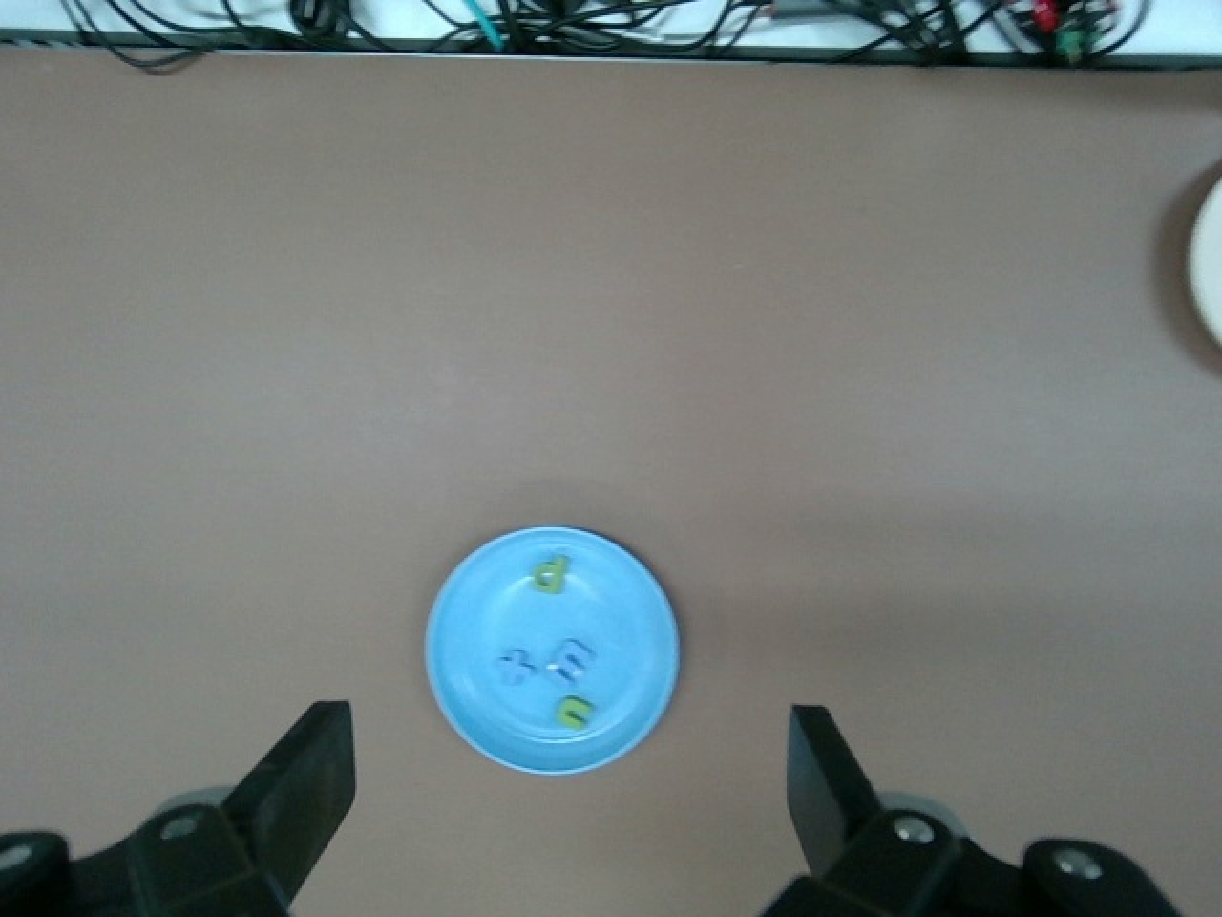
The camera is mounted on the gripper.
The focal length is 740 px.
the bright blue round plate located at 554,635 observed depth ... 24.0 in.
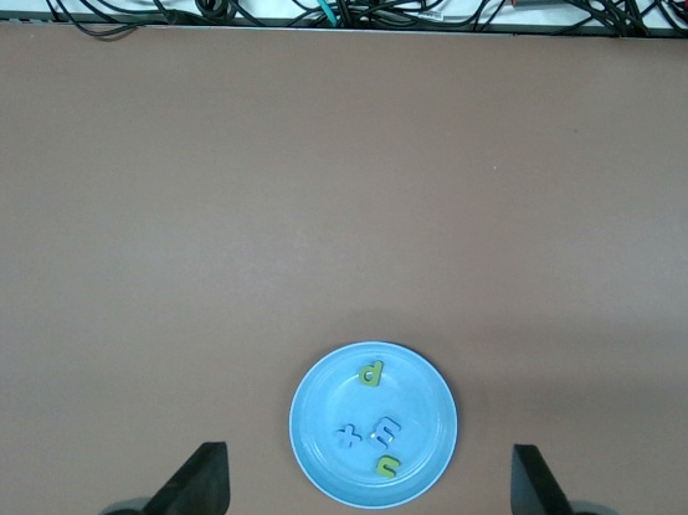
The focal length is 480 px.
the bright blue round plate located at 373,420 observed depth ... 23.3 in.
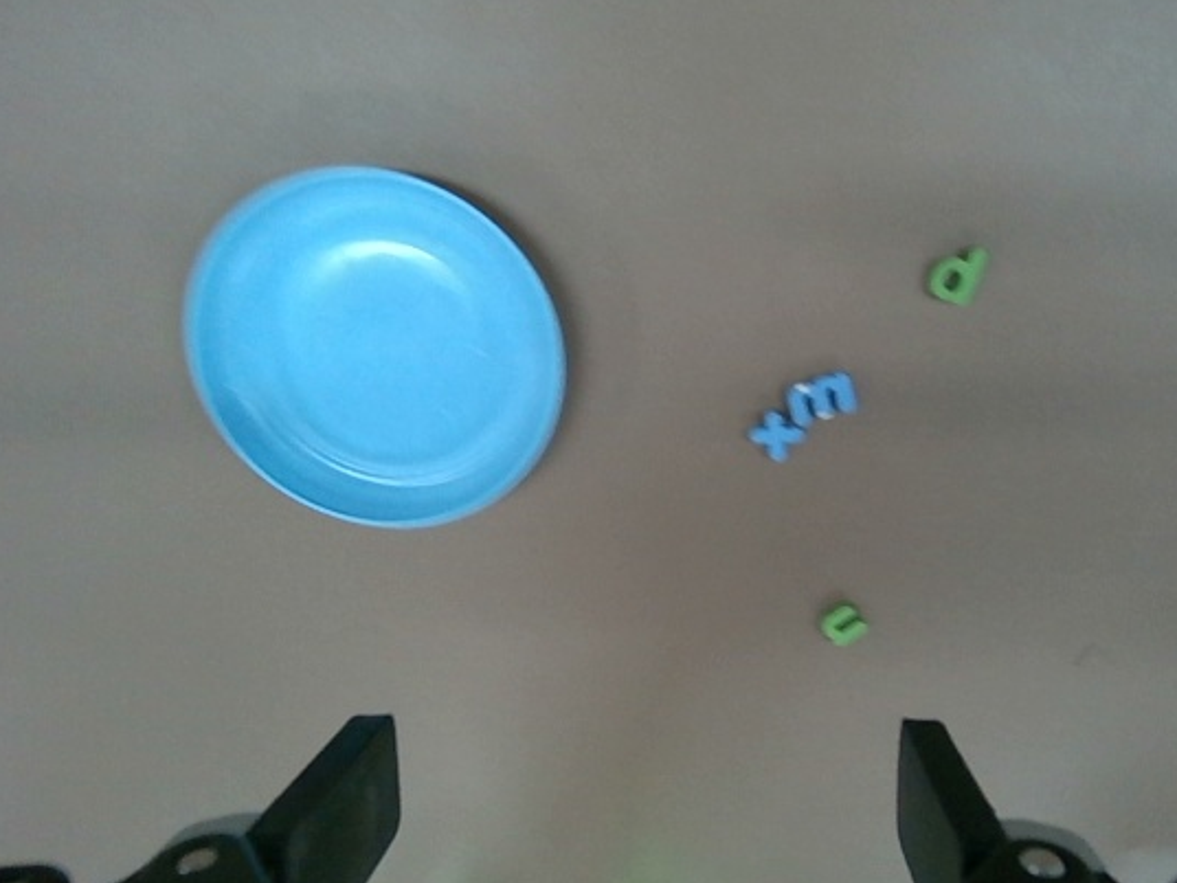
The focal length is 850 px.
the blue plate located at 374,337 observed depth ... 18.7 in.
